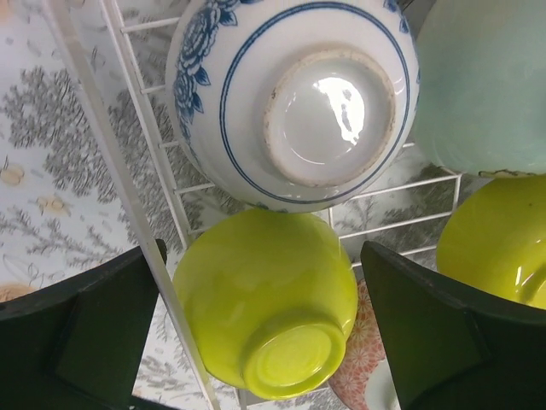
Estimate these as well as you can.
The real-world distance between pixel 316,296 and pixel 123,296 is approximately 3.3 inches.
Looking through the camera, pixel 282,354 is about 5.9 inches away.
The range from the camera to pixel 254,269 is 6.0 inches.
